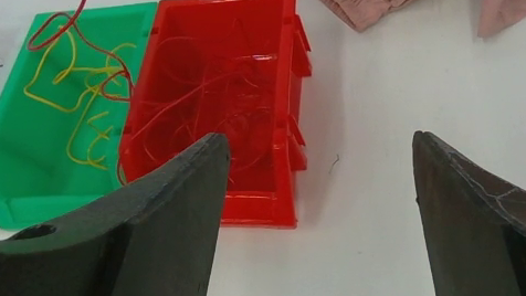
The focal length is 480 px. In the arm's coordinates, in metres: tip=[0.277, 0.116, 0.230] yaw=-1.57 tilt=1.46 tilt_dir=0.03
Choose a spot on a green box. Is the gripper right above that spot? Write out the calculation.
Green box: pixel (37, 185)
Spot straight below the gripper: (384, 278)
Gap right in the picture ~ -0.284 m
Gap up in the picture ~ 0.078 m
Picture right, in the arm's axes = (cos(yaw), sin(yaw)) = (cos(-1.57), sin(-1.57)) = (0.001, -1.000)
Picture up, in the arm's axes = (-sin(yaw), cos(yaw)) = (1.000, 0.001)
Move = gap right * picture right + gap up * picture up = -0.284 * (0.001, -1.000) + 0.078 * (1.000, 0.001) = (0.078, 0.284) m
Target = tip + move = (0.277, 0.116) + (0.078, 0.284) = (0.355, 0.400) m
Distance to move = sqrt(0.078**2 + 0.284**2) = 0.295 m
Lined up (within 0.02 m)? 0.295 >= 0.02, so no
